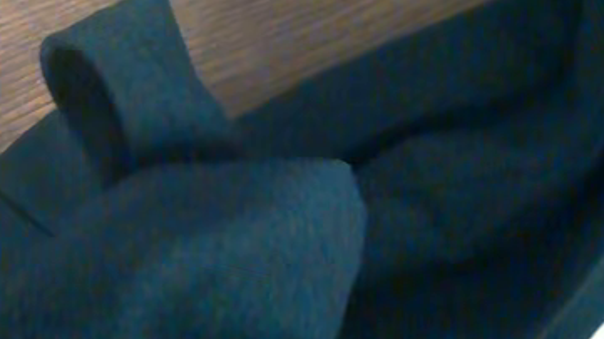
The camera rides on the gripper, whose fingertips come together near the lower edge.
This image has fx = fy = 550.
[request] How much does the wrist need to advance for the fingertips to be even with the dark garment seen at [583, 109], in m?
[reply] Approx. 0.134 m.
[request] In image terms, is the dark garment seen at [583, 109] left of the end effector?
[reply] no
